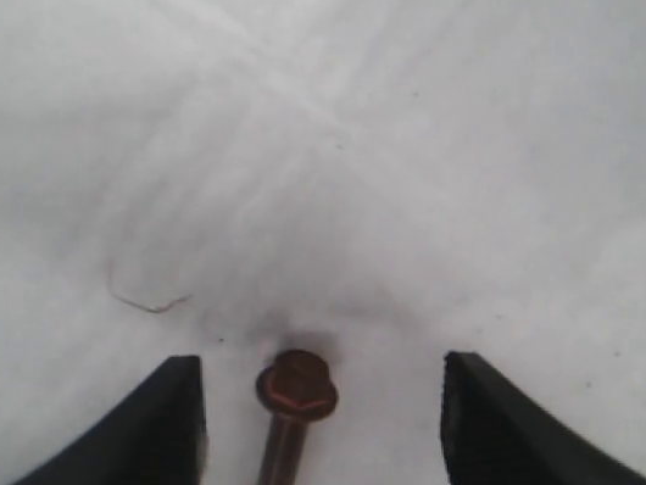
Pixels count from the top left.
- At what distance from the camera does the point at <156, 180> appear? Answer in centimetres. Tell me briefly.
- The point at <156, 180> sits about 13.3 cm away.
- Checking: how far is the point at <630, 413> from my camera right now? Answer in centimetres. Tell me briefly.
- It's about 19.2 cm away.
- does the point at <216, 130> sit further than 9 cm away from the lens
Yes or no?
- yes
- How far from the camera would you say the point at <586, 204> is? Answer in centimetres. Tell me briefly.
- Roughly 16.0 cm.
- Along the viewing direction, how far away is the point at <6, 325>? Answer in centimetres. Tell me briefly.
- Close to 13.7 cm.
